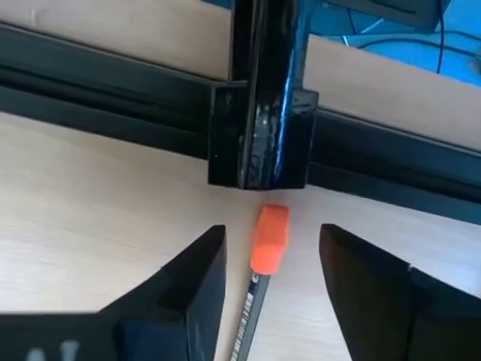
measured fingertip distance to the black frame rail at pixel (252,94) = 5.5 centimetres
